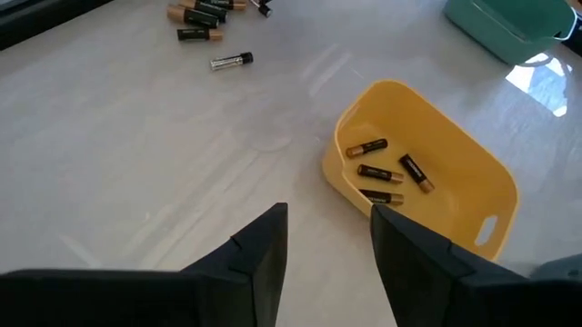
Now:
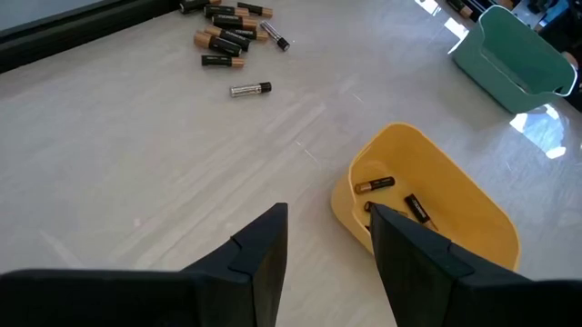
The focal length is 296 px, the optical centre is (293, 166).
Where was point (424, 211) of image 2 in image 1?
[419, 170]
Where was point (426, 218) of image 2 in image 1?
[423, 177]
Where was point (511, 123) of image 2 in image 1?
[508, 75]
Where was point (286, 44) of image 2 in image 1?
[268, 10]
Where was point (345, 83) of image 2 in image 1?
[330, 47]
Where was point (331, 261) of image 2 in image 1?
[326, 227]
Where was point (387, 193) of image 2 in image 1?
[381, 155]
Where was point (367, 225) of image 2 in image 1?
[361, 189]
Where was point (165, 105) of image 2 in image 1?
[145, 84]
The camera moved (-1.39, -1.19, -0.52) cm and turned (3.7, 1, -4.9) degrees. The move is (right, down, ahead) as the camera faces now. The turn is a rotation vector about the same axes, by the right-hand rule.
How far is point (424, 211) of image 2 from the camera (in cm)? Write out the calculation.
Same point in image 1: (419, 170)
Lens distortion: small
With the camera's turn undone = (419, 170) rotated by (-3.7, -1, 4.9) degrees = (412, 200)
Disparity in x = 412 - 424 = -12 px
Pixels from centre = 412 - 293 = 119 px
Depth = (focal length * move right - pixels from centre * move ahead) / disparity = (296 * (-1.39) - 119 * (-0.52)) / (-12) = (-411.44 - (-61.88)) / (-12) = -349.56 / (-12) = 29.1 cm
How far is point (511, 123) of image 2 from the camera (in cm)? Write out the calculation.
Same point in image 1: (508, 75)
Lens distortion: small
With the camera's turn undone = (508, 75) rotated by (-3.7, -1, 4.9) degrees = (503, 114)
Disparity in y = 114 - 123 = -9 px, too small to triangulate
Estimated depth: about 42.1 cm
